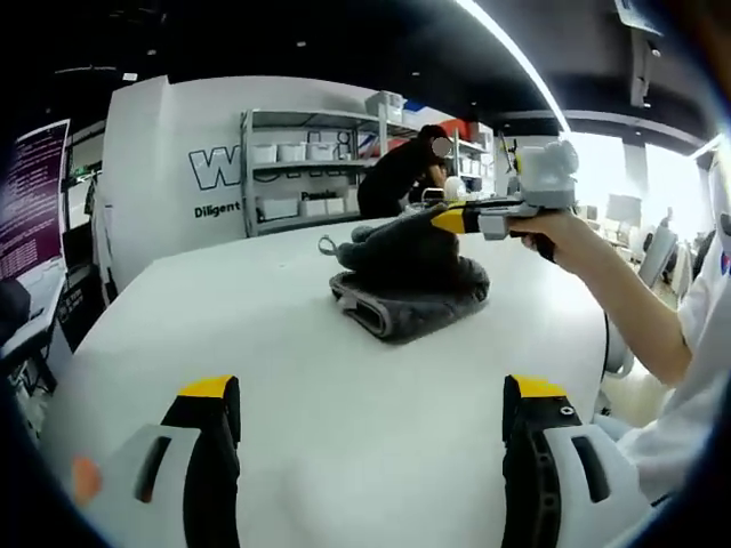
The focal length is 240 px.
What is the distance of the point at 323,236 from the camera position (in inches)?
35.14

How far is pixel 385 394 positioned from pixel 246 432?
117mm

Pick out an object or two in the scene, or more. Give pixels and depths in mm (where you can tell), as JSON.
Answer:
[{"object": "shelf rack", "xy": [308, 166]}, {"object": "white counter", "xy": [229, 331], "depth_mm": 273}]

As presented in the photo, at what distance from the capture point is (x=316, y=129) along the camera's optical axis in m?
2.622

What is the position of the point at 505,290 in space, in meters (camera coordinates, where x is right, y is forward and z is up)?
(0.227, 0.359, -0.028)

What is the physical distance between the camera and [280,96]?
7.276ft

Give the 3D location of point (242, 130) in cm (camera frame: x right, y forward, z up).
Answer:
(-141.5, 208.4, 159.5)

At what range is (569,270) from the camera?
0.210 m

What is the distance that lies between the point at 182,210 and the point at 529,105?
5.985 metres

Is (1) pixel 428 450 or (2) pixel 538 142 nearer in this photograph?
(1) pixel 428 450

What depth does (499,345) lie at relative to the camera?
227 millimetres

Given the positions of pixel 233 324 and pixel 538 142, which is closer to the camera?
pixel 233 324

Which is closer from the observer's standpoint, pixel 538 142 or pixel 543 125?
pixel 543 125

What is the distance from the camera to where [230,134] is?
6.645ft

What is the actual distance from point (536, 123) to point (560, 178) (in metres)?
6.430

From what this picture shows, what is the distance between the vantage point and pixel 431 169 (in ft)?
5.657

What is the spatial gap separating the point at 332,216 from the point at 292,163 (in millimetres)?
726

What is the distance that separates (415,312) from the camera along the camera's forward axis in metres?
0.260
